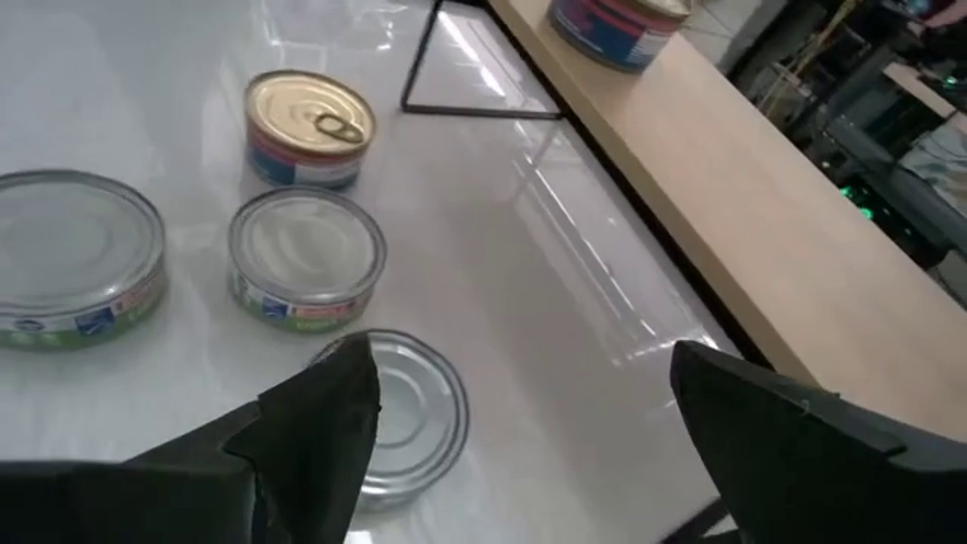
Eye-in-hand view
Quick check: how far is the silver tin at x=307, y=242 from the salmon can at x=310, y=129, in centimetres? 9.0
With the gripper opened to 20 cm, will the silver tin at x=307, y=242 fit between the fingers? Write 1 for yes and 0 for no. 1
